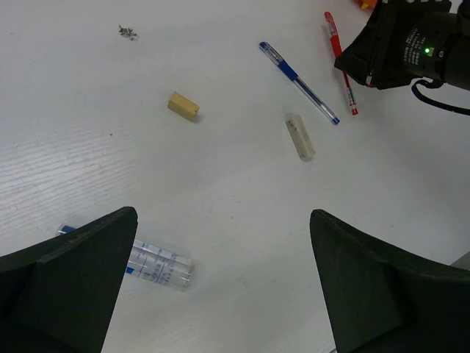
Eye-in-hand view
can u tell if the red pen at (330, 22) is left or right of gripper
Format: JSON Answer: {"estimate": "right"}
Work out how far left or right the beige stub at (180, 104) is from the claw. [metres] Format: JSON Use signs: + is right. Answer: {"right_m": -0.052}
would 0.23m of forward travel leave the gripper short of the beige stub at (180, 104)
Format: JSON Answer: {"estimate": false}
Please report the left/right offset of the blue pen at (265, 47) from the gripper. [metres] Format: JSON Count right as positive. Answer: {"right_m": 0.048}
